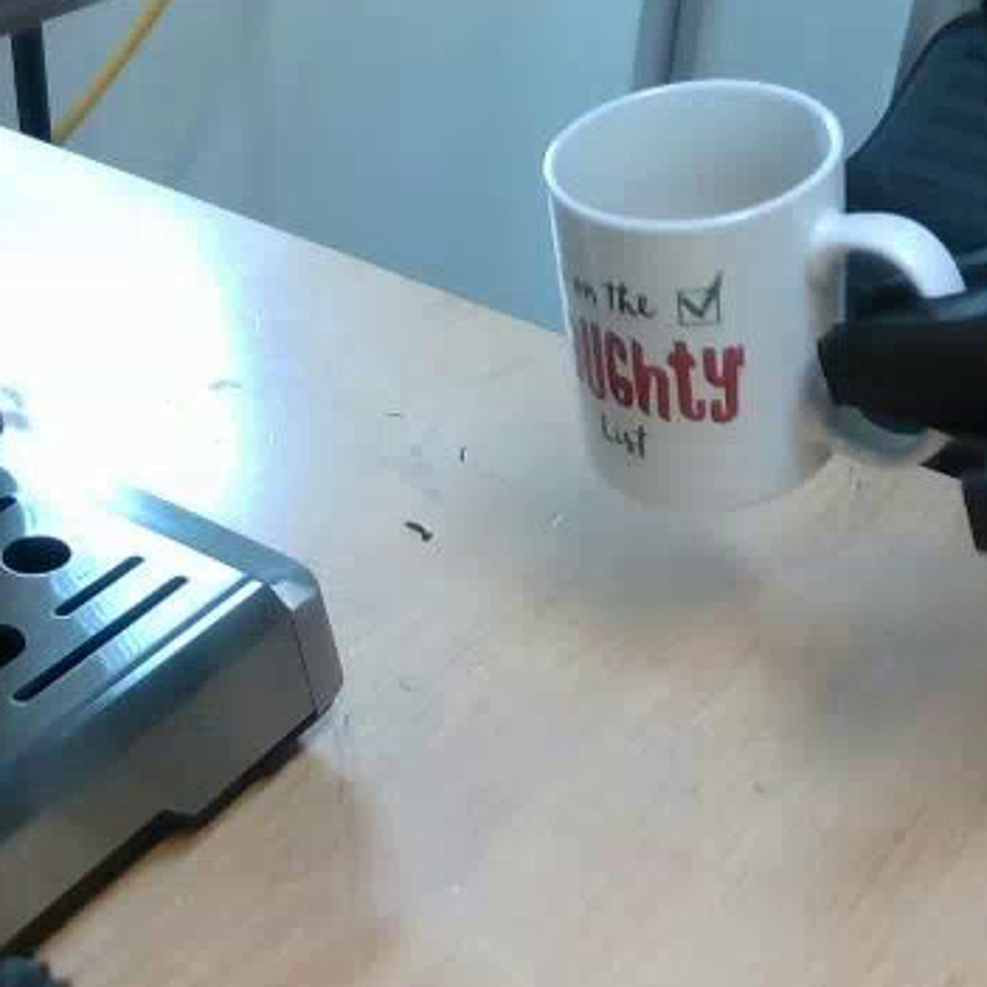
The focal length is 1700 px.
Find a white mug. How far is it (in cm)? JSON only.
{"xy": [707, 231], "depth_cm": 42.7}
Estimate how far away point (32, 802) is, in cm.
41.4
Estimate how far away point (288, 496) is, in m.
0.62
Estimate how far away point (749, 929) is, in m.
0.48
